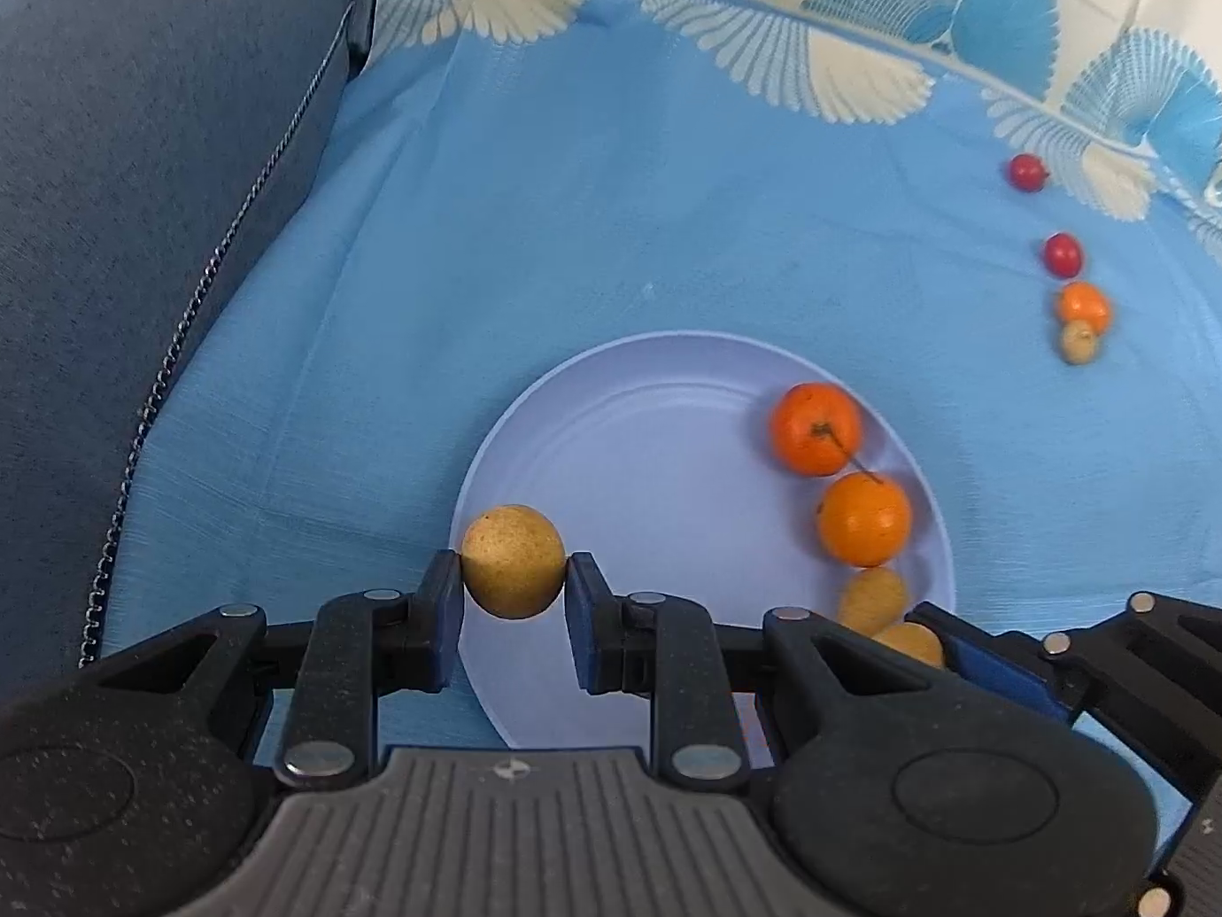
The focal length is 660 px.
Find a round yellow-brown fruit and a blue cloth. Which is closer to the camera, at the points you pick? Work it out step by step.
Round yellow-brown fruit: pixel (514, 556), depth ≈ 14.4 cm
Blue cloth: pixel (625, 215), depth ≈ 32.1 cm
Depths: 14.4 < 32.1
Answer: round yellow-brown fruit
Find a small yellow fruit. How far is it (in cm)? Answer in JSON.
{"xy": [1078, 341], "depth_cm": 28.3}
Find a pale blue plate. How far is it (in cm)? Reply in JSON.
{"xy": [625, 437], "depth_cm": 25.0}
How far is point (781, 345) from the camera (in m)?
0.288
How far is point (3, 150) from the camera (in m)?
0.151
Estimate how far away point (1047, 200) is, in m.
0.359
